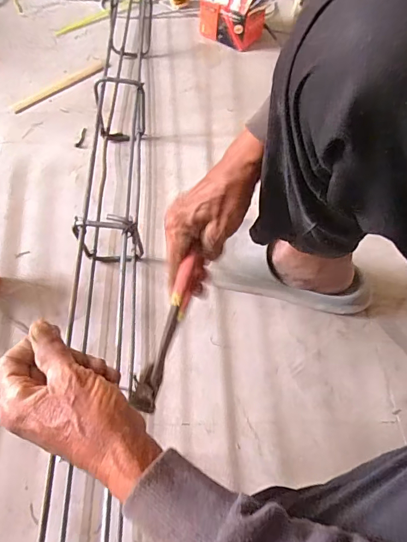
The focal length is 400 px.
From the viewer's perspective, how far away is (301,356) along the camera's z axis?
22.32 inches

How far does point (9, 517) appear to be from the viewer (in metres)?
0.446

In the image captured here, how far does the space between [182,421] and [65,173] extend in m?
0.470

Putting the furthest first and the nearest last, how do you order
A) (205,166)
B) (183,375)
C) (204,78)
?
(204,78)
(205,166)
(183,375)

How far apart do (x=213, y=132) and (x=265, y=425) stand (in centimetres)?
53.3

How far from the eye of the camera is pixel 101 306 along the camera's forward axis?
582mm

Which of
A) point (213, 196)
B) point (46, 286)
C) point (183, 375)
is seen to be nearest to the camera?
point (213, 196)

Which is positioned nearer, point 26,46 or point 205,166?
point 205,166

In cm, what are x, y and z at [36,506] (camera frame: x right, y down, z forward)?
(-19.5, 27.3, 45.7)

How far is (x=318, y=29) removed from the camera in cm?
20.3

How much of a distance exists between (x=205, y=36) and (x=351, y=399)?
83.3 centimetres

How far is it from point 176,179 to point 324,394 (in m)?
0.423

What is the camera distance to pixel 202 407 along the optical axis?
526 mm

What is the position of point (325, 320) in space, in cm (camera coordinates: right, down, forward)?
(16.9, 6.8, 59.2)

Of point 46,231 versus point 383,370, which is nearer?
point 383,370

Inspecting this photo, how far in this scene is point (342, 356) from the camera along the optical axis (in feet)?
1.876

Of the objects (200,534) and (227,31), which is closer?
(200,534)

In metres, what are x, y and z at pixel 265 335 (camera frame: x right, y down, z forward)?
(0.083, 0.090, 0.579)

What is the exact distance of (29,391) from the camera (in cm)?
27.8

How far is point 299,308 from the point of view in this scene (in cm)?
59.9

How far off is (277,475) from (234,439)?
6.1 cm

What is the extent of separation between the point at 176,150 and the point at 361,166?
1.853ft

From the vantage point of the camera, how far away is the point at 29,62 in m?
0.865
